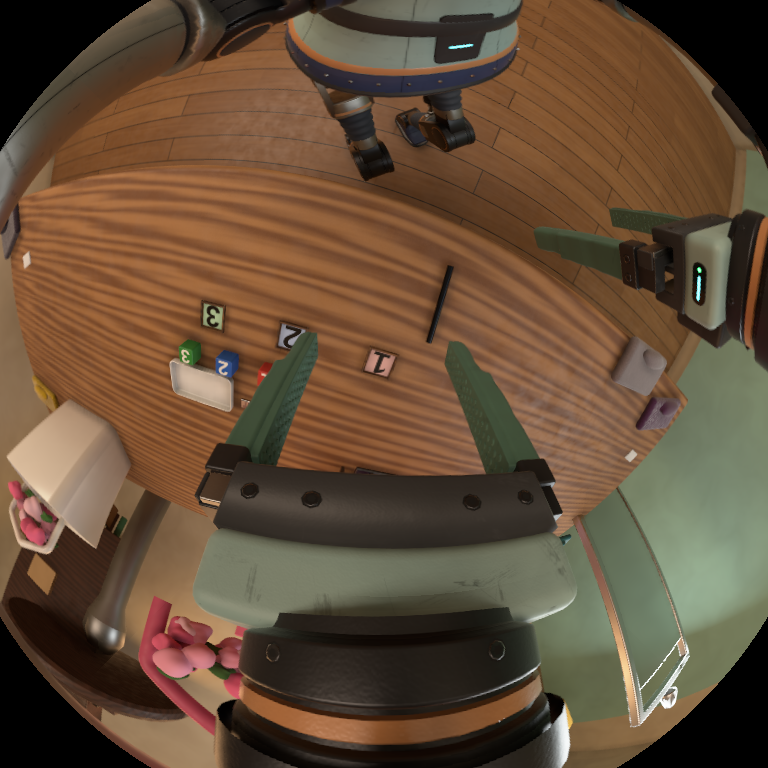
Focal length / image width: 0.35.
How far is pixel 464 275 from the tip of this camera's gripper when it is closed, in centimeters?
35.0

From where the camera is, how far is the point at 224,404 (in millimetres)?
583

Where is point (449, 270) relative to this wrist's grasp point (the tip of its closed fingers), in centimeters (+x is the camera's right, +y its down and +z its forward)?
(11.2, -17.0, 25.6)

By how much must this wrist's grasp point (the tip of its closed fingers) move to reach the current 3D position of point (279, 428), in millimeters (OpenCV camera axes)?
(-39, 39, -71)

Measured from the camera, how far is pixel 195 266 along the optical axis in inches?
15.96

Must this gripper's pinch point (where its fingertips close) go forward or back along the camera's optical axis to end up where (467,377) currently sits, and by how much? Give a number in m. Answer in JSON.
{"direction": "back", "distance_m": 0.038}

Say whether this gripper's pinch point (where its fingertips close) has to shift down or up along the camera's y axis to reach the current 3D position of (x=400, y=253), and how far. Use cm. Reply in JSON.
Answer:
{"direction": "up", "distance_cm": 19.7}

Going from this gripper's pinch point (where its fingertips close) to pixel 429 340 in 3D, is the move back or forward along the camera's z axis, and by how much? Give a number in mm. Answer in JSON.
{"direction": "forward", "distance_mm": 329}

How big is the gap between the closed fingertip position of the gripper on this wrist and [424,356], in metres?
0.371

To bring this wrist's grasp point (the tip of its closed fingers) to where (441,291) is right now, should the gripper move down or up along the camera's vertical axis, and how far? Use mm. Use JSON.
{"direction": "up", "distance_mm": 139}

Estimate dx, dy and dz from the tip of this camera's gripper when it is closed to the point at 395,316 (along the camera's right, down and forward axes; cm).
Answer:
(2.2, -10.0, 31.5)

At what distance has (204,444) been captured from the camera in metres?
0.672

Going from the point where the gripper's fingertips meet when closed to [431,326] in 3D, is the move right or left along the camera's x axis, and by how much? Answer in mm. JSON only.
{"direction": "right", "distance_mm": 88}

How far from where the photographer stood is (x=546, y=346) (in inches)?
20.21

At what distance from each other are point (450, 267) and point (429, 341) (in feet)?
0.470

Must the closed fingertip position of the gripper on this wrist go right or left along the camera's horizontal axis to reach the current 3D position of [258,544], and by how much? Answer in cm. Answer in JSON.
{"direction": "left", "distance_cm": 2.4}

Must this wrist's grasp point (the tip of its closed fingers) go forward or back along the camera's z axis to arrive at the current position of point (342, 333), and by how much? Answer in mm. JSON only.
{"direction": "forward", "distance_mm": 332}

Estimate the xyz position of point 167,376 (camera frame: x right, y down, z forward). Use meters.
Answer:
(-0.556, -0.019, 0.541)
